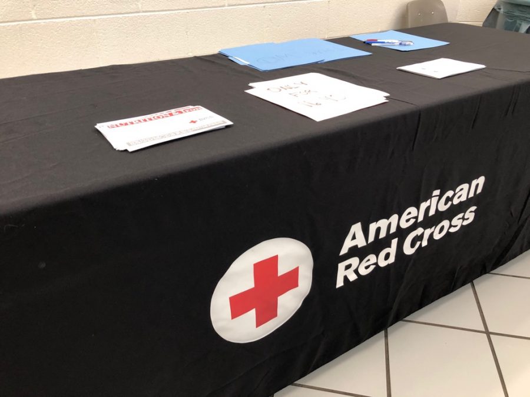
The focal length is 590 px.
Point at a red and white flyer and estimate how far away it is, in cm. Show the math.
Position in the image: (160, 126)
Endpoints: (105, 136), (231, 122)
Apparent span = sqrt((231 - 105)^2 + (136 - 122)^2) = 127 px
Real span: about 23.6 cm
Depth = focal length * real span / apparent span = 590 * 23.6 / 127 = 109.6 cm
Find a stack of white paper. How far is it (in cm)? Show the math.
Position in the image: (317, 95)
Endpoints: (247, 90), (387, 101)
Apparent span = sqrt((387 - 247)^2 + (101 - 90)^2) = 140 px
Real span: about 30.0 cm
Depth = focal length * real span / apparent span = 590 * 30.0 / 140 = 126.4 cm
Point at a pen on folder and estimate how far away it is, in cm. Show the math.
Position in the image: (388, 42)
Endpoints: (364, 42), (413, 43)
Apparent span = sqrt((413 - 364)^2 + (43 - 42)^2) = 49 px
Real span: about 14.0 cm
Depth = focal length * real span / apparent span = 590 * 14.0 / 49 = 168.6 cm
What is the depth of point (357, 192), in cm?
122.2
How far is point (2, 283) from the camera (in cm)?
92.7
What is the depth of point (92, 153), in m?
1.028
